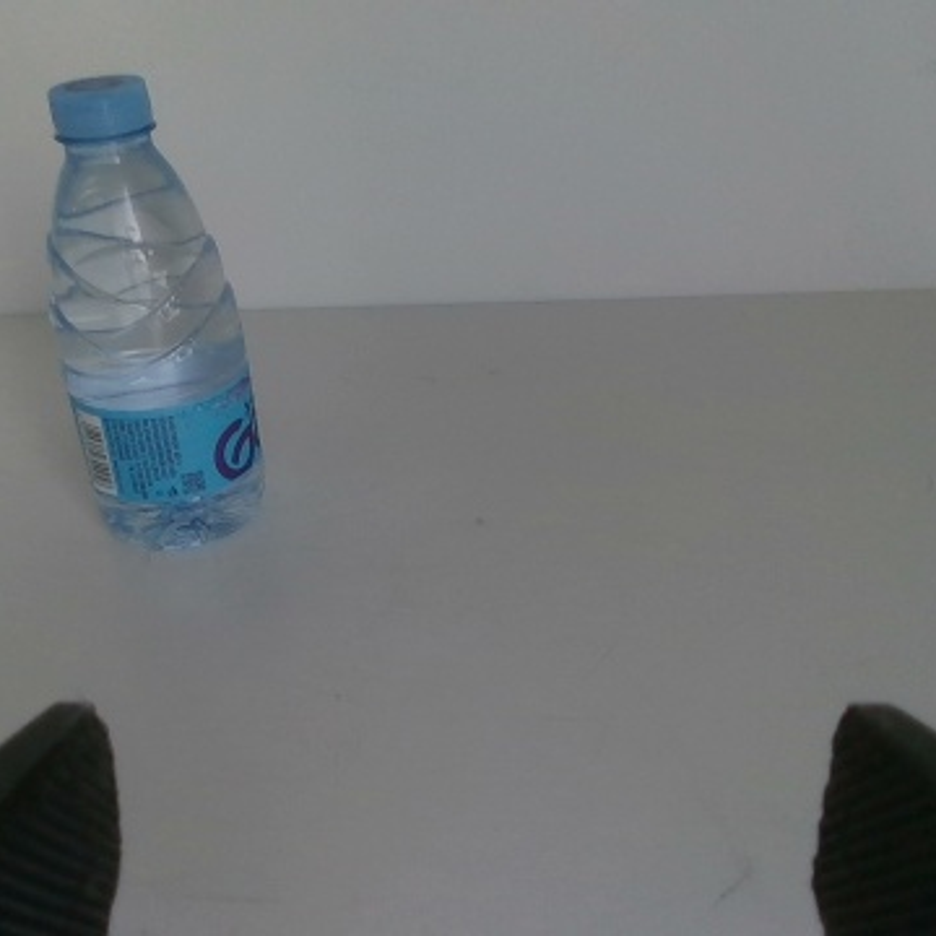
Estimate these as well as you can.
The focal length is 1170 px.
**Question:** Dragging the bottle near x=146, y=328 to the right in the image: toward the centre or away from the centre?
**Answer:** toward the centre

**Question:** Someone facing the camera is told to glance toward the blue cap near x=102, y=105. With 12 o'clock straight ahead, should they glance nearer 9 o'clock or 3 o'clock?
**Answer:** 3 o'clock

